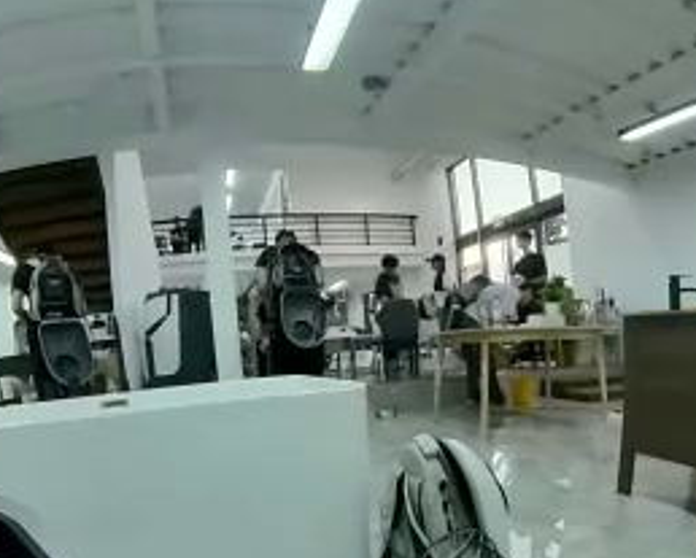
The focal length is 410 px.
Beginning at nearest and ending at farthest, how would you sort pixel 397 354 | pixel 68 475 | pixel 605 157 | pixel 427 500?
pixel 68 475, pixel 427 500, pixel 397 354, pixel 605 157

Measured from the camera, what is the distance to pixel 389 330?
426.6 cm

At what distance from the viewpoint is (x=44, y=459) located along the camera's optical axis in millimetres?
658

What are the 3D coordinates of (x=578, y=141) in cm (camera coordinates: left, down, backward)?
(-270.6, -172.7, -485.1)

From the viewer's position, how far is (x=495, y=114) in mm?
4346

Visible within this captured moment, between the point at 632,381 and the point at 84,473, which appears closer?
the point at 84,473

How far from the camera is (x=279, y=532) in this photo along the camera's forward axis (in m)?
0.819

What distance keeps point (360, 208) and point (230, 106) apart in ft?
11.174

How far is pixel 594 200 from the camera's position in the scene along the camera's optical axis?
19.239 feet

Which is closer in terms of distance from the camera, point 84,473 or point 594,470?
point 84,473

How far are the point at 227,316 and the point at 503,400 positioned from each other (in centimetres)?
280.5

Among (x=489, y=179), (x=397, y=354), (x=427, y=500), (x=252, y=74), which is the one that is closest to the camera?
(x=427, y=500)

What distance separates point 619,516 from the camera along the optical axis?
1.284 meters

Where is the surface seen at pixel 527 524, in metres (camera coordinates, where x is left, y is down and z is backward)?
(-0.700, 0.838, -1.282)

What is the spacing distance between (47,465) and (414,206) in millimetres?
6965

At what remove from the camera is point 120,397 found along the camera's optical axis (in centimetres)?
131.7

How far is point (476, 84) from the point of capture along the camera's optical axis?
382.4 centimetres

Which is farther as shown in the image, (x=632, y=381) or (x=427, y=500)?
(x=632, y=381)

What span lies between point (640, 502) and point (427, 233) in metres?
6.032

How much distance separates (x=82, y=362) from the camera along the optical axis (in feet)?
6.761

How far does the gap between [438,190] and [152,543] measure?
732.2 cm

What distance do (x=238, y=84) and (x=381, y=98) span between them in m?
1.294

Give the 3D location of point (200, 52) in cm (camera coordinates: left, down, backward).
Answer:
(100.6, -175.4, -295.7)
